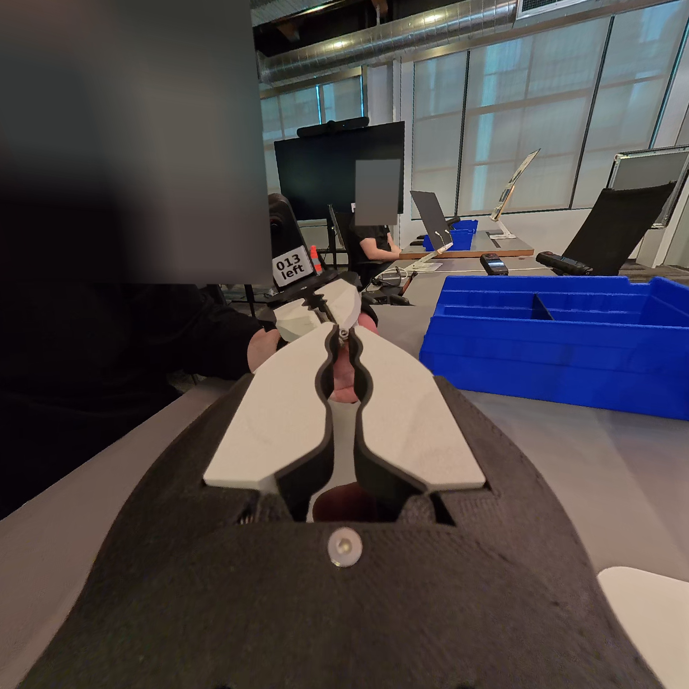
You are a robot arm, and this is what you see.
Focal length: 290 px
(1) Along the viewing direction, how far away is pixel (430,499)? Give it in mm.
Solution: The depth is 62 millimetres.
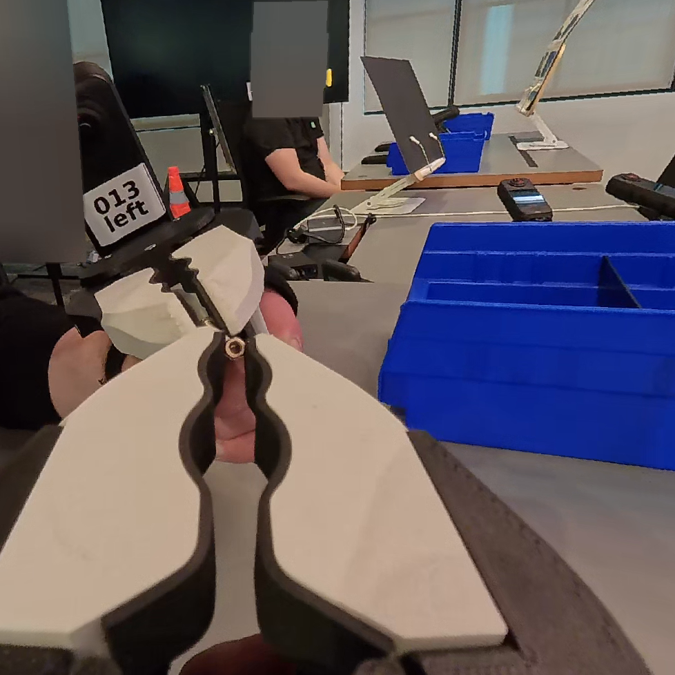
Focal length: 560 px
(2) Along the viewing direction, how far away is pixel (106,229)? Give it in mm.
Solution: The depth is 269 millimetres.
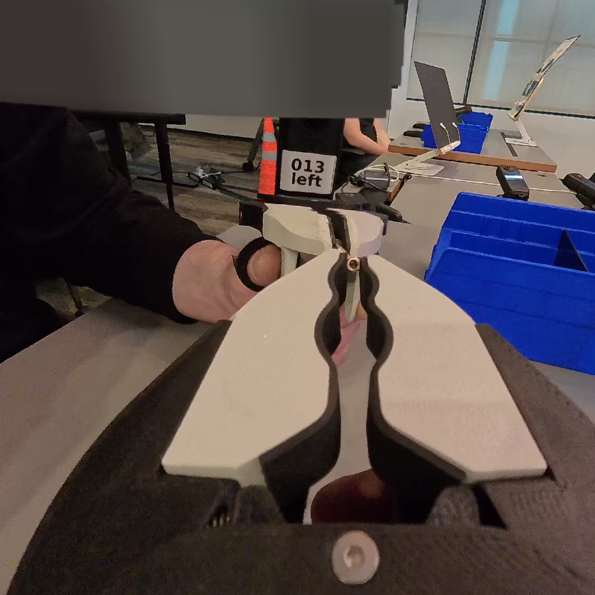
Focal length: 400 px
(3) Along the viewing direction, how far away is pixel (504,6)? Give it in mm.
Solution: The depth is 3831 millimetres.
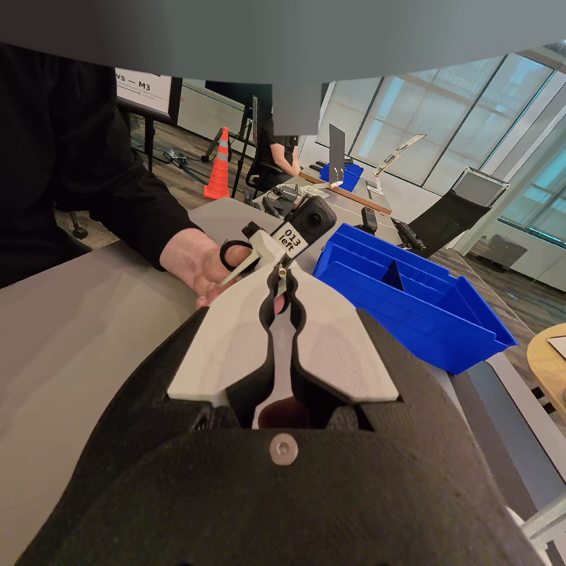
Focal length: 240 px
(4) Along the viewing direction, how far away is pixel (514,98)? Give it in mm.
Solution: The depth is 3702 millimetres.
